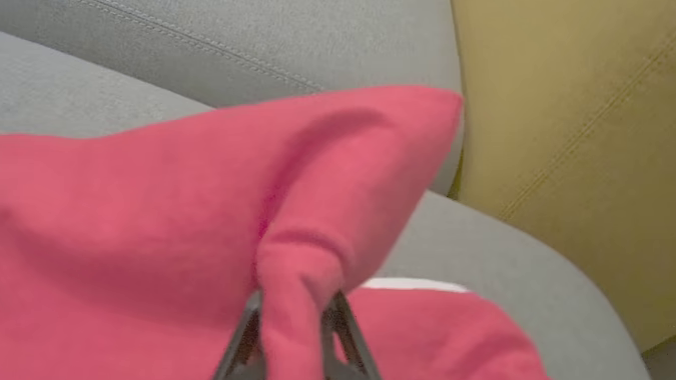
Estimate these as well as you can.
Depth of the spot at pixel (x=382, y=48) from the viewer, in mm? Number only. 541
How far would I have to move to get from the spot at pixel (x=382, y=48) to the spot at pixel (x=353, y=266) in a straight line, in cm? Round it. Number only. 48
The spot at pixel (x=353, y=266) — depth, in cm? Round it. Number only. 9
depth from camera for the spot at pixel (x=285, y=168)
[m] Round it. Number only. 0.11
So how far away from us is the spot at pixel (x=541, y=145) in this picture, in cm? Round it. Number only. 48
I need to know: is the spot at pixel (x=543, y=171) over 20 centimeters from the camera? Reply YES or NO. YES.
